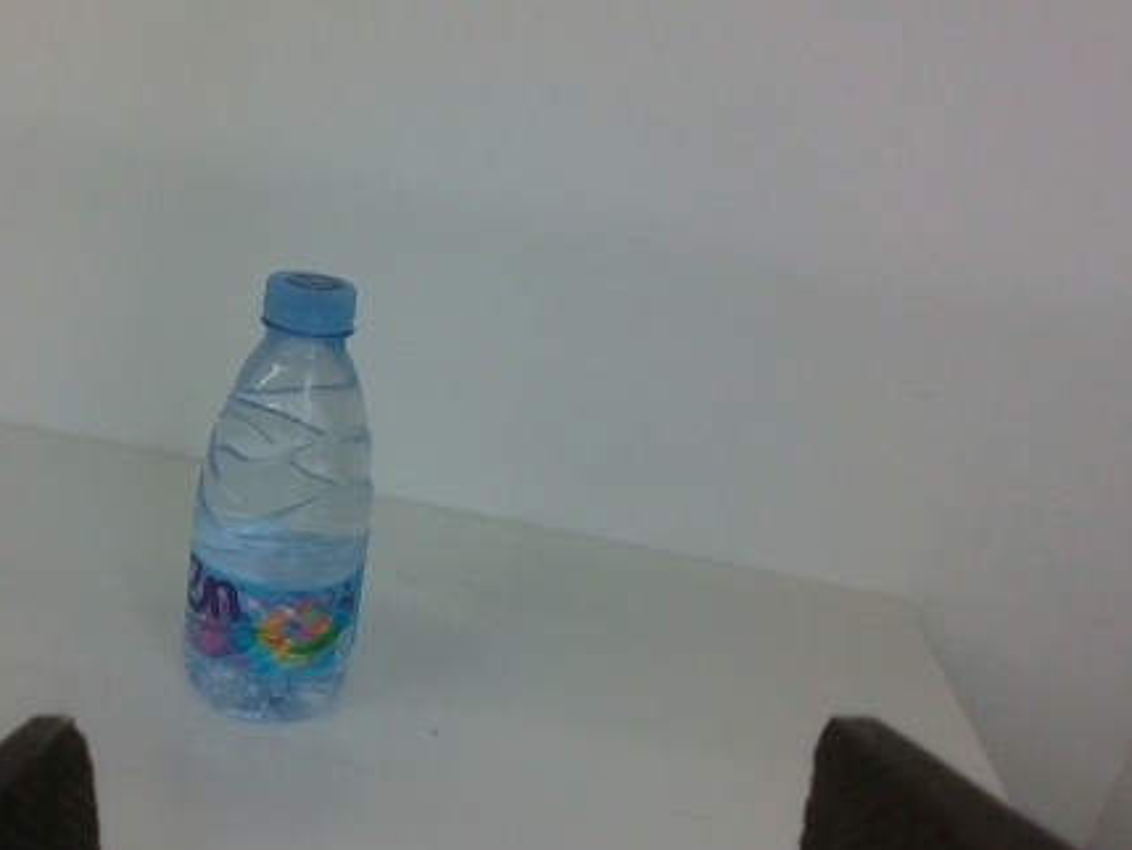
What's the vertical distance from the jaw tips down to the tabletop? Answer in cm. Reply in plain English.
The tool tip's height over the tabletop is 19.6 cm.
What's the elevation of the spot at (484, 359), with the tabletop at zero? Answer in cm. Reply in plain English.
Measured up from the tabletop, the spot at (484, 359) is at 9.1 cm.
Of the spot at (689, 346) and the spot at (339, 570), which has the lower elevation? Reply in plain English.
Of the spot at (689, 346) and the spot at (339, 570), the spot at (339, 570) is lower.
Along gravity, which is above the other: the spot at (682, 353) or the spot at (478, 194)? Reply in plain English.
Of the spot at (682, 353) and the spot at (478, 194), the spot at (478, 194) is higher.
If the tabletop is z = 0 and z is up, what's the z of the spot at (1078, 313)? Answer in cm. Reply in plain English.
Measured up from the tabletop, the spot at (1078, 313) is at 17.4 cm.
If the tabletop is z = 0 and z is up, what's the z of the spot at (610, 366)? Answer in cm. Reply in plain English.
The spot at (610, 366) is 10.1 cm above the tabletop.
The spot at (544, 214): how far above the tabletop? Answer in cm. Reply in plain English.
The spot at (544, 214) is 17.3 cm above the tabletop.
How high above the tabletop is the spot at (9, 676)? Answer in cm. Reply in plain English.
The spot at (9, 676) is 0.0 cm above the tabletop.
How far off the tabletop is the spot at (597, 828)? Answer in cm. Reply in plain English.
Measured up from the tabletop, the spot at (597, 828) is at 0.0 cm.
